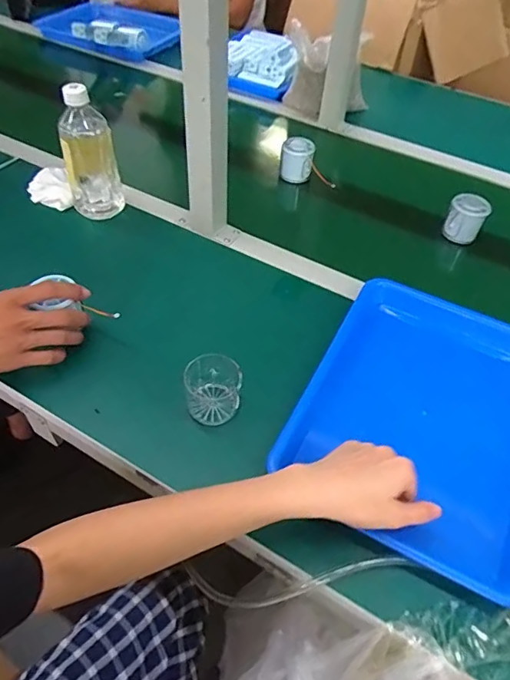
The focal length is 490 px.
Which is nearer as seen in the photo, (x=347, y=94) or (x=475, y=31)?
(x=347, y=94)

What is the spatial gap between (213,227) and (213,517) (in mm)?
455

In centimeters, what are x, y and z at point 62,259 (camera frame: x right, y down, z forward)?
(-27.7, -11.7, 70.1)

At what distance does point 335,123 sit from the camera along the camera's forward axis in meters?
0.983

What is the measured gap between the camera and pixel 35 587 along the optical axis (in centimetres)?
35.4

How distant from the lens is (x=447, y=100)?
1177mm

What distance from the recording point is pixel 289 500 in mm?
396

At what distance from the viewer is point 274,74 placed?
42.40 inches

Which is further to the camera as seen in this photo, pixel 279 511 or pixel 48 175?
pixel 48 175

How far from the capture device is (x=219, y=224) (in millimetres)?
726

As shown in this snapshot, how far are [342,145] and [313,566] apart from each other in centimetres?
85.1

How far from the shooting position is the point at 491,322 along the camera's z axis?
0.616m

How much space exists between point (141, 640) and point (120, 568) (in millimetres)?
294

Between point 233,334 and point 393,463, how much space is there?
1.074ft

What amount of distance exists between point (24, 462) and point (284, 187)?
89.5 cm

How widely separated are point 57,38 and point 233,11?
49.1cm

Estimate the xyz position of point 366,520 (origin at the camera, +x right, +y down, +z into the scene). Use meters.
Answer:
(0.092, 0.149, 0.402)

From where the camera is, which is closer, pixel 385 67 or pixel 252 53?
pixel 252 53

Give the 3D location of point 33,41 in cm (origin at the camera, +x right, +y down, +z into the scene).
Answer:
(-54.9, -74.1, 120.4)

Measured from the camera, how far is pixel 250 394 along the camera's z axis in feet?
2.259

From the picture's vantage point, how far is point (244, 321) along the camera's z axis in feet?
2.259

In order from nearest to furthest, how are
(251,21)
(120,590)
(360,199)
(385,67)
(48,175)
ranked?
(120,590) < (48,175) < (360,199) < (385,67) < (251,21)

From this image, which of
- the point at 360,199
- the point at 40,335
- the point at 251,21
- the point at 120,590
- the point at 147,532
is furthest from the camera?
the point at 251,21
